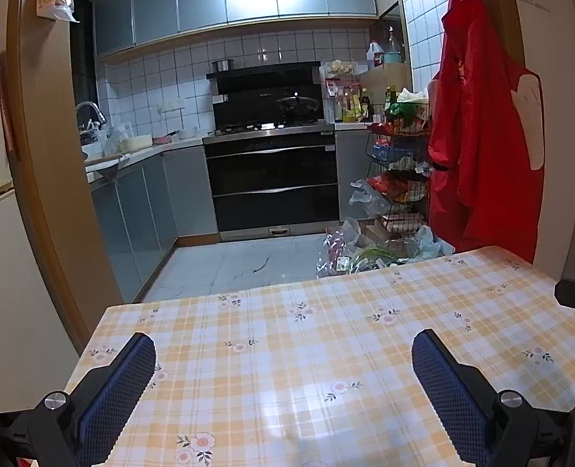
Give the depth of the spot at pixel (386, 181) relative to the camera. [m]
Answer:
About 1.71 m
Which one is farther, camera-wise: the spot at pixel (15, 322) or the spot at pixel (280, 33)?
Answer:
The spot at pixel (280, 33)
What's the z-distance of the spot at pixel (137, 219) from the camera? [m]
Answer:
About 1.67 m
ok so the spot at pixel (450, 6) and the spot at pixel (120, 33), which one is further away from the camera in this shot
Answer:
The spot at pixel (120, 33)
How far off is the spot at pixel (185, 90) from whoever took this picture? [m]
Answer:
About 2.44 m
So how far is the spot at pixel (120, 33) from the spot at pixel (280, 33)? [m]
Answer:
About 1.33 m
